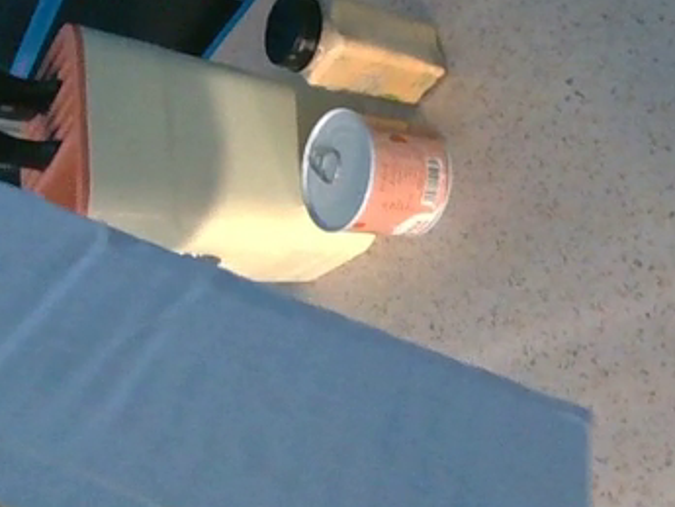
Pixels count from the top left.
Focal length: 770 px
Out of the surface at column 537, row 85 and the surface at column 198, row 323, which one is the farther away?
=> The surface at column 537, row 85.
Say the depth of the surface at column 505, row 2. In centimetres, please.
=> 44.0 centimetres.
In terms of distance from the camera, by what margin does the surface at column 286, row 216 exceed the surface at column 167, row 459? In centimetres, please.
=> 42.0 centimetres.
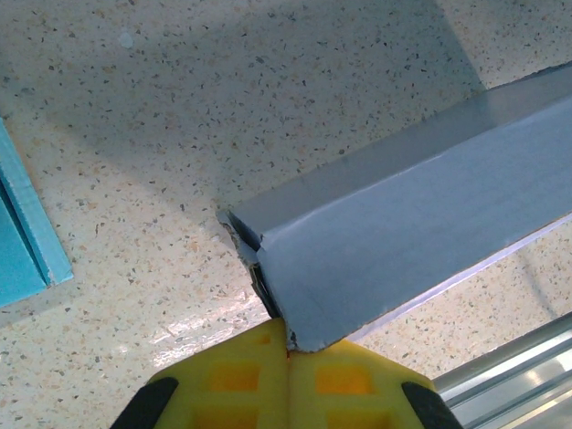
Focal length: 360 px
Out of the surface at column 362, row 245 and the surface at column 76, row 16, which one is the farther away?
=> The surface at column 76, row 16.
Say the depth of the surface at column 52, row 22. In centimetres, please.
=> 17.8 centimetres.
In terms of distance from the camera, by what margin does the surface at column 521, row 12 exceed the surface at column 100, row 130? In centimetres, please.
=> 5.4 centimetres.
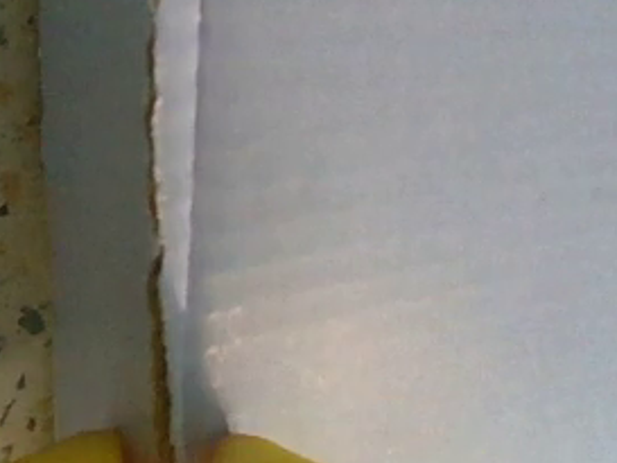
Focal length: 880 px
Say the depth of the surface at column 261, row 459. In centimetres, please.
=> 8.5 centimetres.
In terms of distance from the camera, by what margin does the surface at column 563, row 396 exceed the surface at column 315, row 287? In centimetres, please.
=> 3.8 centimetres.
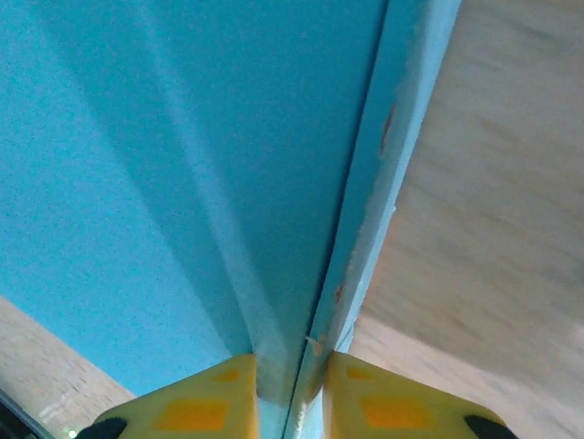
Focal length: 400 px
Say the depth of the surface at column 379, row 258. In centimetres, please.
=> 9.6 centimetres.
